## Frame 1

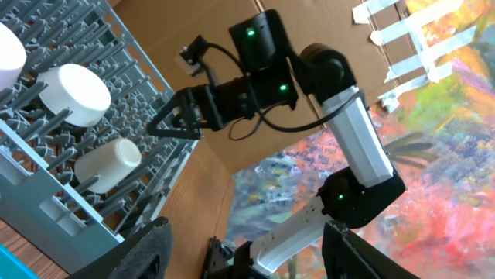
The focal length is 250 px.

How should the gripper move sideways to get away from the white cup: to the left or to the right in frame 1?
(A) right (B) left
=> A
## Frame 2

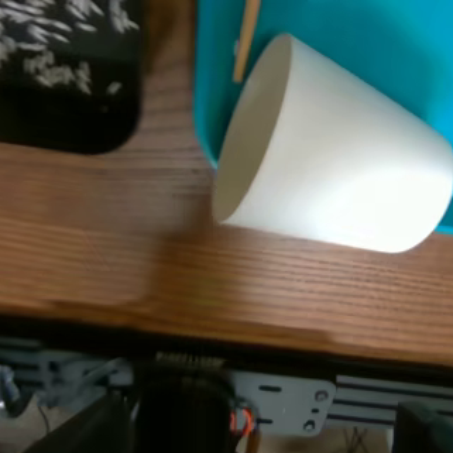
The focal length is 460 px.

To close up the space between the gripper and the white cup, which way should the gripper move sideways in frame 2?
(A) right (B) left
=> A
